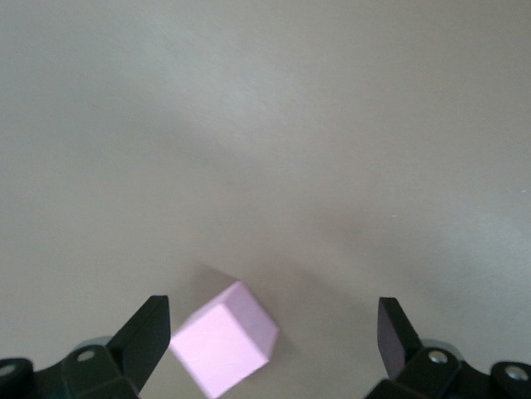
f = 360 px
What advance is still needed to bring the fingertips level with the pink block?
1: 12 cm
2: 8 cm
1
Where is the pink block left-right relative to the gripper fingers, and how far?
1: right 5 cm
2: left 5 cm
2
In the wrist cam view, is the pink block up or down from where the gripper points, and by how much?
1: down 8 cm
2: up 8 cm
1
